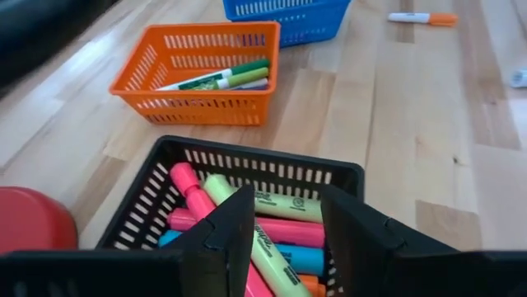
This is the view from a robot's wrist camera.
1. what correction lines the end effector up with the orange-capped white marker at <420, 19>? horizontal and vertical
right 20.1 centimetres and up 10.1 centimetres
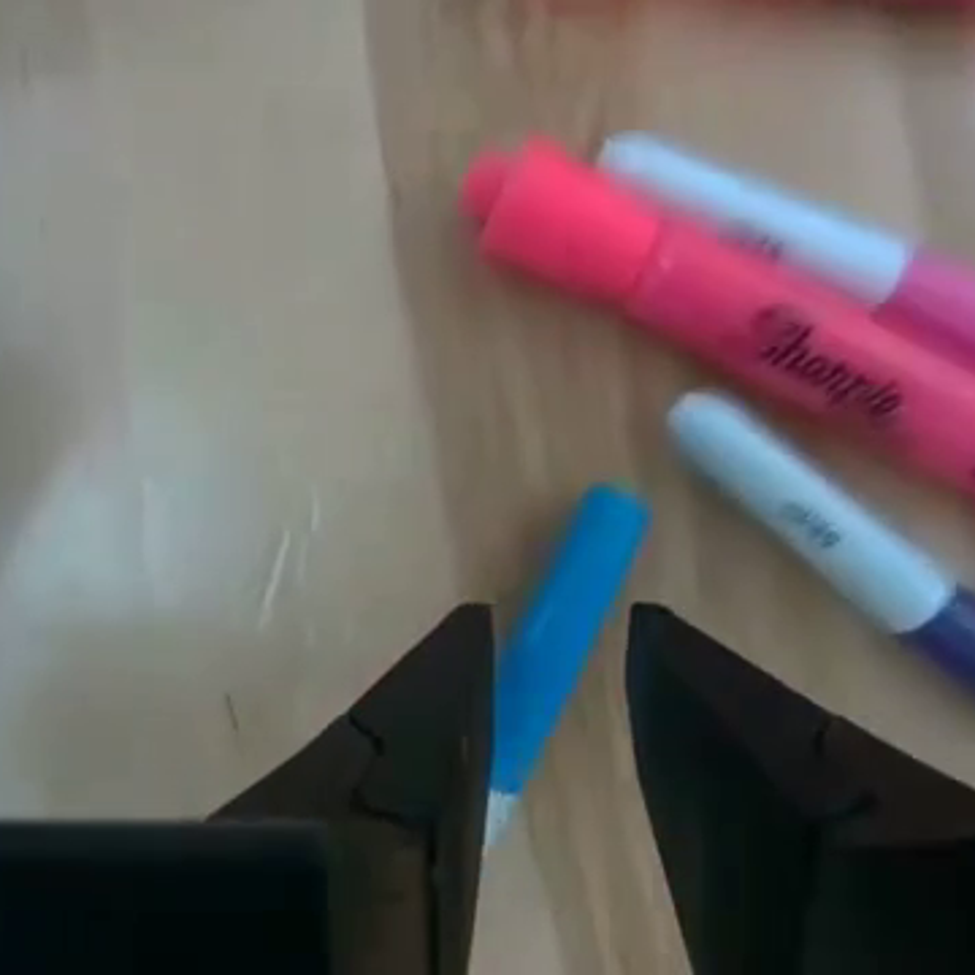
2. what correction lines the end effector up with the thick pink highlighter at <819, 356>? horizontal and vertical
right 4.0 centimetres and up 3.0 centimetres
